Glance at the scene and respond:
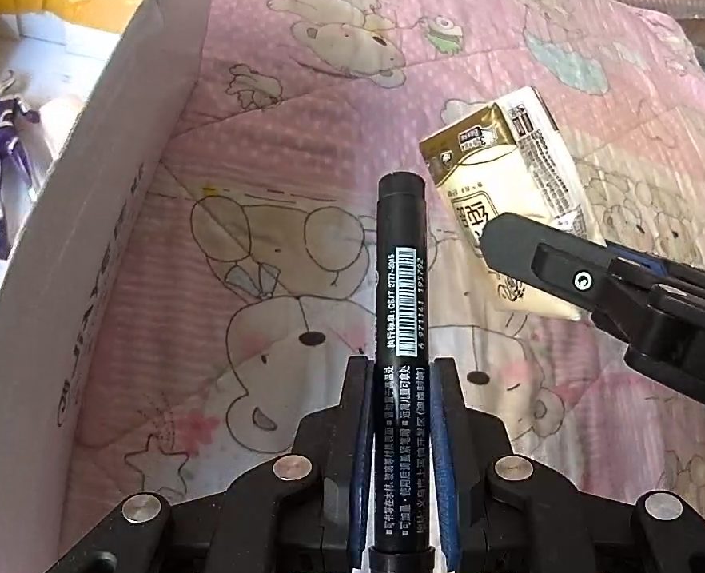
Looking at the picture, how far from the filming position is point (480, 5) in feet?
1.320

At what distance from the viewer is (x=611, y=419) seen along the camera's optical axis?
0.856 ft

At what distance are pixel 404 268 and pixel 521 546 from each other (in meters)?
0.077

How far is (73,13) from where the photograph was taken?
211 mm

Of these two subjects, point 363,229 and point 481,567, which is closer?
point 481,567

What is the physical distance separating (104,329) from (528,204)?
0.174 metres

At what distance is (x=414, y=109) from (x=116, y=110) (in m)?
0.223

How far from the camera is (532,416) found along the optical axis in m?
0.244

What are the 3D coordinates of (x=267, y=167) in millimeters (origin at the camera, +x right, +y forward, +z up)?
(-45, 252, 62)

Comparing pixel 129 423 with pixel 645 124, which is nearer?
pixel 129 423

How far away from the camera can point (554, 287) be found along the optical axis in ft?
0.439

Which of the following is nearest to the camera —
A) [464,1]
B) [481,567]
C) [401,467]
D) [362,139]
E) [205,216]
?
[481,567]

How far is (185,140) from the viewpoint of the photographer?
24.2 centimetres

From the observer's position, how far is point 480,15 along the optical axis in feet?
1.289

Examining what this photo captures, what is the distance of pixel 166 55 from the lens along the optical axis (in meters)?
0.163

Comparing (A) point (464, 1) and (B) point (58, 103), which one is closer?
(B) point (58, 103)

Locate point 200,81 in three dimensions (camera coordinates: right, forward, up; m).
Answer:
(-0.091, 0.259, 0.117)

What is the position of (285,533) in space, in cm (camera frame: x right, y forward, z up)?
(-1.1, 7.2, -4.0)

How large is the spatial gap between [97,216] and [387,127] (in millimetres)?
202

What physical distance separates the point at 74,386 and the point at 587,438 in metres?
0.255

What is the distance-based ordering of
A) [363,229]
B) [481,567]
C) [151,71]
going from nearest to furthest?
[481,567]
[151,71]
[363,229]

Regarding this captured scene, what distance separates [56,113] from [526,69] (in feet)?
1.192

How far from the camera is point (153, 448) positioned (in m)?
0.181
